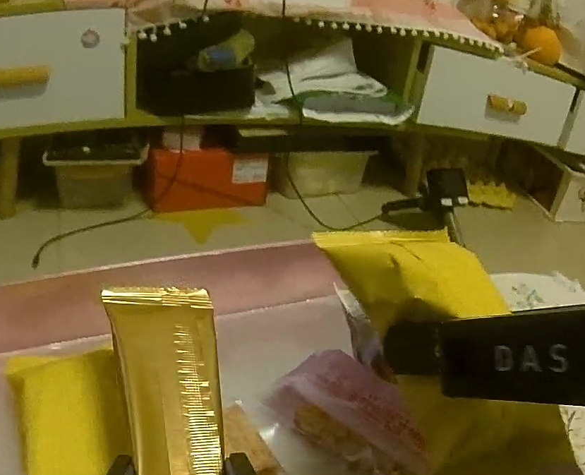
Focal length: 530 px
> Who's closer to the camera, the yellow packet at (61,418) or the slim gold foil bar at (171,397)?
The slim gold foil bar.
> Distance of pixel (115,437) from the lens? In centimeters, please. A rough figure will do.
18 cm.
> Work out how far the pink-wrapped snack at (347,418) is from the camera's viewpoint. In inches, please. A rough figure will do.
9 in.
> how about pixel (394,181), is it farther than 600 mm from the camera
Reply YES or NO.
YES.
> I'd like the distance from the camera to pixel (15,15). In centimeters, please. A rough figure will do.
69 cm.
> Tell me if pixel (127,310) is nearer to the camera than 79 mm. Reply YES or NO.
NO.
